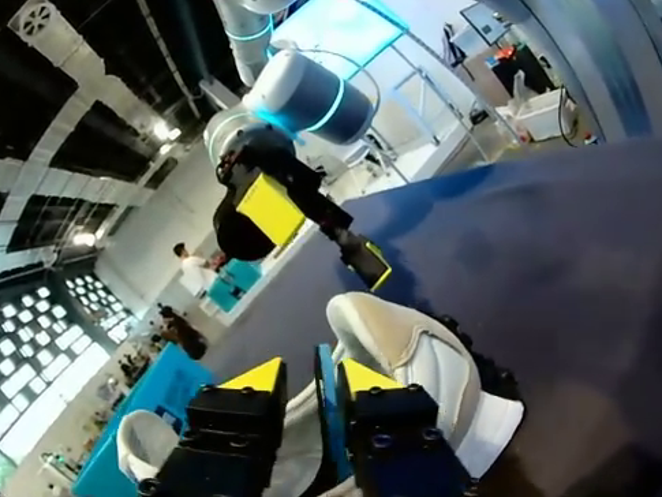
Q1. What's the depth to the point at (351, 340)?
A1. Around 13.2 centimeters.

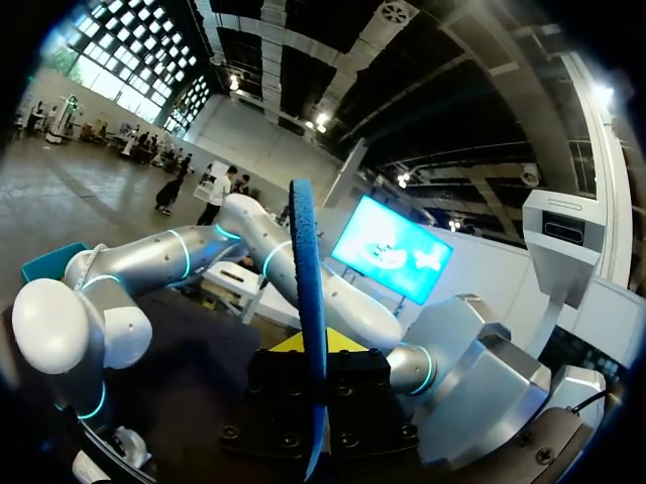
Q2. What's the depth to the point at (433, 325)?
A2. Around 45.2 centimeters.

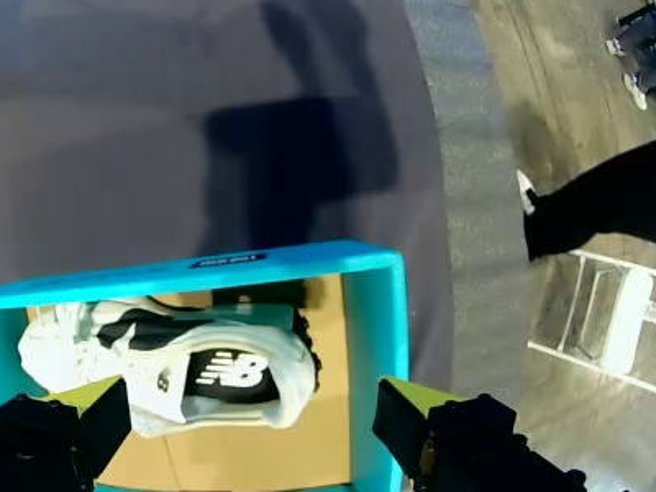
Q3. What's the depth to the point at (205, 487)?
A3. Around 32.2 centimeters.

